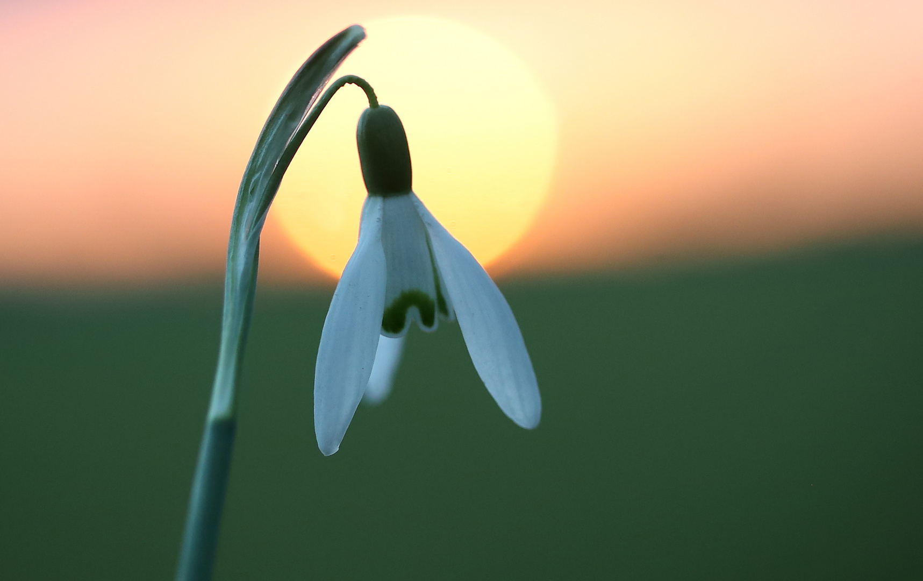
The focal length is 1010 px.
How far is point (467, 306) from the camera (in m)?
0.09
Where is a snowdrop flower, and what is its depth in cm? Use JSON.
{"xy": [408, 293], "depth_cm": 9.3}
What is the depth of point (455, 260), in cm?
9.1
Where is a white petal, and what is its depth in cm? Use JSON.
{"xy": [351, 334], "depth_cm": 8.5}
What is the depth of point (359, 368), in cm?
8.4
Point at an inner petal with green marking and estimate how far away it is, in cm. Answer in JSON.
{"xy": [409, 270], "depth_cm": 9.2}
